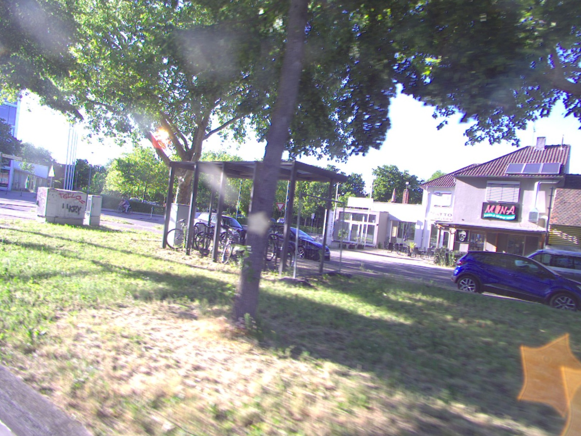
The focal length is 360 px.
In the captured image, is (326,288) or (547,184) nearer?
(326,288)

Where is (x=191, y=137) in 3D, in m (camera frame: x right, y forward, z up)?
(-6.78, 25.03, 5.33)

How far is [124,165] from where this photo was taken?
60768mm

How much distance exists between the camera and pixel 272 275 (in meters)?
8.76

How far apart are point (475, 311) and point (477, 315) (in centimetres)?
40

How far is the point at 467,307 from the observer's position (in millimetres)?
7122

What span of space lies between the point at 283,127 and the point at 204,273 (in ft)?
16.1

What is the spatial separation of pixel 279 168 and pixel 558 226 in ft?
71.9

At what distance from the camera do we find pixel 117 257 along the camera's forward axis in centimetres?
889

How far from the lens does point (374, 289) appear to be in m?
7.90

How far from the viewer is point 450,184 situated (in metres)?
35.1

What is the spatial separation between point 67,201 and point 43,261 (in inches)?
373

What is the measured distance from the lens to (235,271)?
28.4 feet

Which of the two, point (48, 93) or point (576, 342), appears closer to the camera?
point (576, 342)

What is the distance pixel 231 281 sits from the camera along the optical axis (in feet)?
24.2

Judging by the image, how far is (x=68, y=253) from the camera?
8.49 meters

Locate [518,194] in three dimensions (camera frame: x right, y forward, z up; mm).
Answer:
(16200, 25050, 1579)

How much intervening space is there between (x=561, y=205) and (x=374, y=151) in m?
23.0

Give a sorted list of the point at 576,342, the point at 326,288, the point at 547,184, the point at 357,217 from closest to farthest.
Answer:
the point at 576,342
the point at 326,288
the point at 547,184
the point at 357,217

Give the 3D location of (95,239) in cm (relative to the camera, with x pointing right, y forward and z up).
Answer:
(-603, 1124, -65)

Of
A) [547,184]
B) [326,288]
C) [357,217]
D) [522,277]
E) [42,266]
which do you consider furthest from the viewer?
[357,217]

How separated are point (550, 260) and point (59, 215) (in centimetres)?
2208

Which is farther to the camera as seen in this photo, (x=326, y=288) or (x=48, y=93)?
(x=48, y=93)
